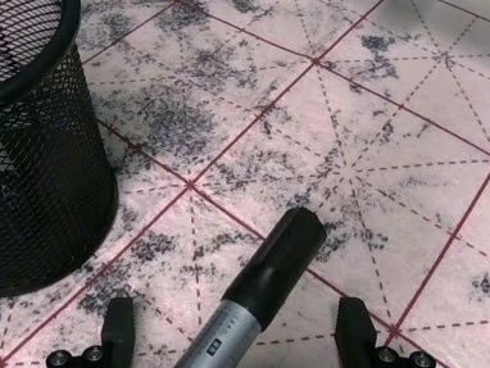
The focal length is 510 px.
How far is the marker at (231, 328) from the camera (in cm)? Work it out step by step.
True size: about 1.6 cm
Edges: (213, 314), (251, 343)
Apparent size = sqrt((251 - 213)^2 + (343 - 314)^2) = 48 px
Depth = focal length * true size / apparent size = 510 * 1.6 / 48 = 17.0 cm
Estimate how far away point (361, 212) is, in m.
0.213
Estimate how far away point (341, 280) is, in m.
0.195
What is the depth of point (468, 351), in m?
0.177
